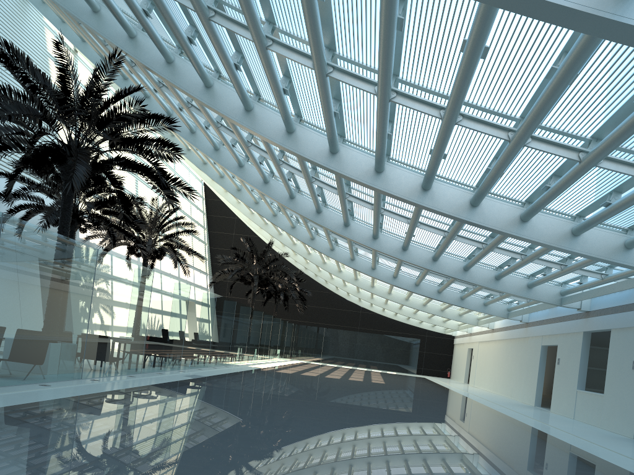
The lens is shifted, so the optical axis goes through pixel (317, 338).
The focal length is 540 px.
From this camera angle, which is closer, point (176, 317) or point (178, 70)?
point (178, 70)

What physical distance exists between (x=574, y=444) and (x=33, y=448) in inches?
367

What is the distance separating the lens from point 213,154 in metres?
16.9

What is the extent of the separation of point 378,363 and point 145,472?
35431 millimetres

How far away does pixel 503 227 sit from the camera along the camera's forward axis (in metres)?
10.1

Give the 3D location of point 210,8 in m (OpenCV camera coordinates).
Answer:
(-1.52, -4.69, 7.68)

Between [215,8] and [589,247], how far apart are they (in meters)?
7.47

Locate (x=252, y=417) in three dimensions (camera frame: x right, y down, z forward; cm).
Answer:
(-106, 130, 883)

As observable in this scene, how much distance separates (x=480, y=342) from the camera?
102ft

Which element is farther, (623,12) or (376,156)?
(376,156)

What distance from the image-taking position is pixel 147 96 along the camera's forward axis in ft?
56.1

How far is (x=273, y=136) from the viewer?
10553 millimetres

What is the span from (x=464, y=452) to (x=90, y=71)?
1013 inches

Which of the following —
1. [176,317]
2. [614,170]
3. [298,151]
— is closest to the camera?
[614,170]

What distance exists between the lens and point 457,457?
7.41 meters

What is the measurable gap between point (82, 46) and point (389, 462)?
17.7 metres

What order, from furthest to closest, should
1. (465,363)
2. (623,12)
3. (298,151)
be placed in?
(465,363), (298,151), (623,12)

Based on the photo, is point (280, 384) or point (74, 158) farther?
point (280, 384)

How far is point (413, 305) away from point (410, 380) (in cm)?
478

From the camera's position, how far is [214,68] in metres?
10.7

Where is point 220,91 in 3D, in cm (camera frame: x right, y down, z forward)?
(-191, -487, 1068)

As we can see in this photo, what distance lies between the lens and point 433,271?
16.3m

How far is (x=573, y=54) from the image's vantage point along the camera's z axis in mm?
5055
